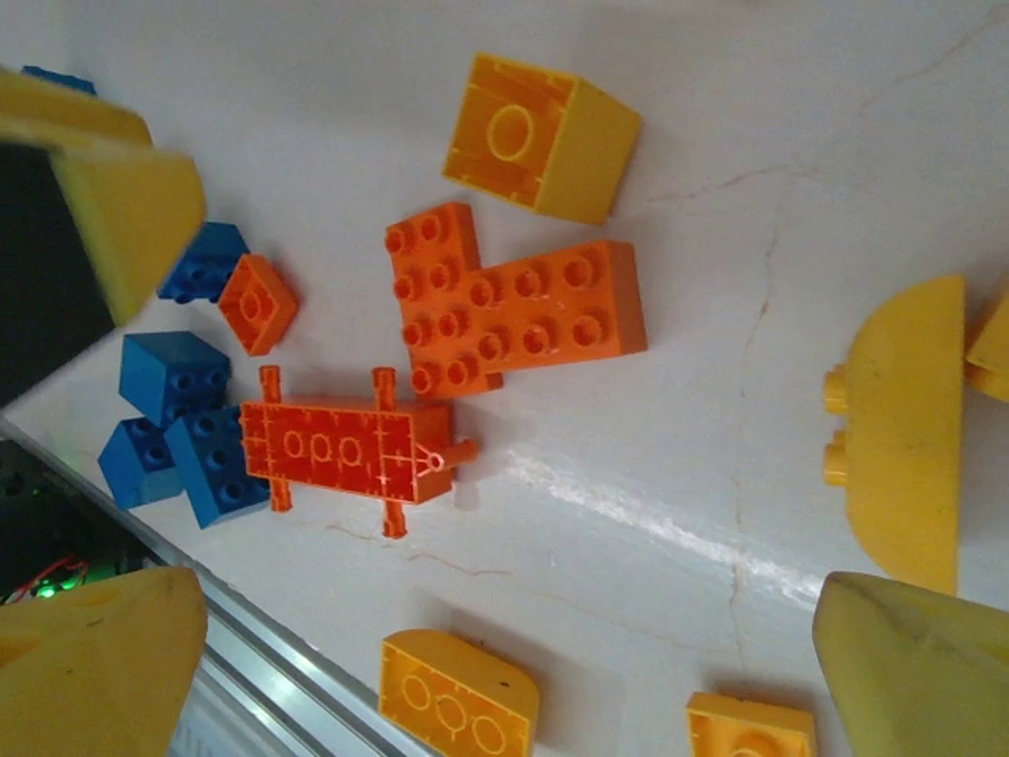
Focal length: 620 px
The yellow block at (x=541, y=141) has a width of 3.1 cm.
Weighing the curved yellow lego at (x=899, y=387) against the yellow block at (x=541, y=141) for camera distance, the nearer is the curved yellow lego.
Physically, the yellow block at (x=541, y=141) is about 4.7 cm in length.
